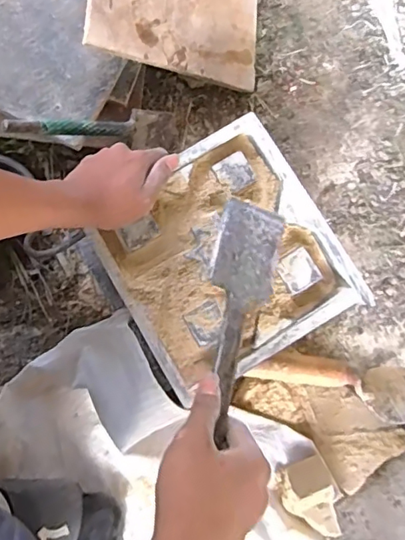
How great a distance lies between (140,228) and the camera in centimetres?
53.2

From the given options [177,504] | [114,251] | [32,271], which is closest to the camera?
[177,504]

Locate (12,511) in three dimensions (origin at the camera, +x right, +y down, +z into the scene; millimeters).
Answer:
(-211, 250, 586)

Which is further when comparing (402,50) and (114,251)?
(402,50)

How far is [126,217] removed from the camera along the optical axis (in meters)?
0.509

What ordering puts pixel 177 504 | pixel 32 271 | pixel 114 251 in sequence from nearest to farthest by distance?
pixel 177 504 < pixel 114 251 < pixel 32 271

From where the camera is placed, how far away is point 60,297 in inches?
25.84

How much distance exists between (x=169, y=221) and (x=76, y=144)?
0.157 meters

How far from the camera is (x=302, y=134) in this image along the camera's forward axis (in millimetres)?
698

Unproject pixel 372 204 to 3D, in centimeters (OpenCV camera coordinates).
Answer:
(22.3, -9.7, 71.1)

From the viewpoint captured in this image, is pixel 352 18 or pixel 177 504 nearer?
pixel 177 504

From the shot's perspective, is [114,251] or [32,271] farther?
[32,271]

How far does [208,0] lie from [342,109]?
0.242 m

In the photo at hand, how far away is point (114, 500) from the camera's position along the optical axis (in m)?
0.674

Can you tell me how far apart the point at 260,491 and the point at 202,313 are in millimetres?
176

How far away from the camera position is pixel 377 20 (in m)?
0.705

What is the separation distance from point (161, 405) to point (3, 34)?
0.475 metres

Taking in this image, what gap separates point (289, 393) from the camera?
676 millimetres

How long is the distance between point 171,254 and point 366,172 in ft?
1.065

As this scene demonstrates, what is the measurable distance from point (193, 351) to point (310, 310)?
0.130 m

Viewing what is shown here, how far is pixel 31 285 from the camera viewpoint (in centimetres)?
64.9

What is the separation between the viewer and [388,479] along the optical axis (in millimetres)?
710

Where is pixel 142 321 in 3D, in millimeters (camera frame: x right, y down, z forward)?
(-66, 47, 539)
